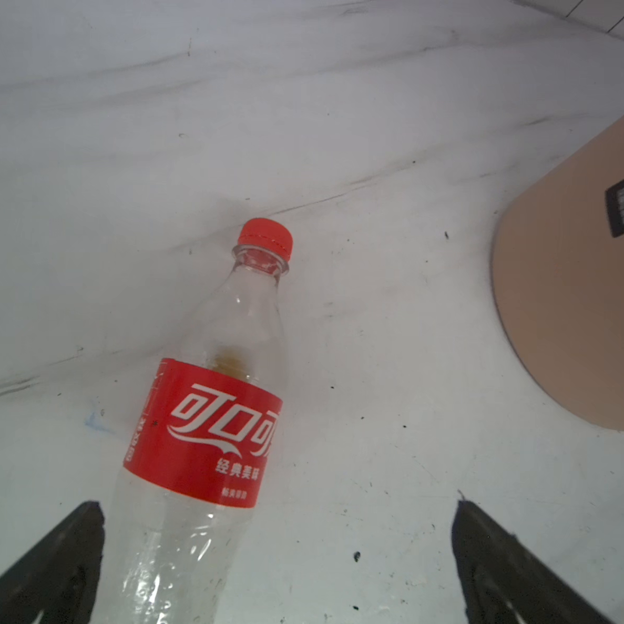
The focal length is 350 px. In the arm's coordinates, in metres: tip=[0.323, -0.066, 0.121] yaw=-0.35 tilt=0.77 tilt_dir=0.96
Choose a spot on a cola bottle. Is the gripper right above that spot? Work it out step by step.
Cola bottle: at (200, 436)
Spot straight below the gripper: (231, 483)
Offset right in the picture ≈ -0.013 m
Offset up in the picture ≈ 0.018 m
Picture right, in the arm's axes = (cos(yaw), sin(yaw)) = (cos(-0.35), sin(-0.35)) = (0.939, -0.343)
Picture up, in the arm's axes = (-sin(yaw), cos(yaw)) = (0.343, 0.939)
Move = offset right × picture right + offset up × picture up = -0.013 × (0.939, -0.343) + 0.018 × (0.343, 0.939) = (-0.006, 0.021) m
Target = tip + move = (0.323, -0.066) + (-0.006, 0.021) = (0.317, -0.045) m
Distance to move = √((-0.006)² + 0.021²) = 0.022 m
Lined up (within 0.02 m)? 0.022 ≥ 0.02, so no
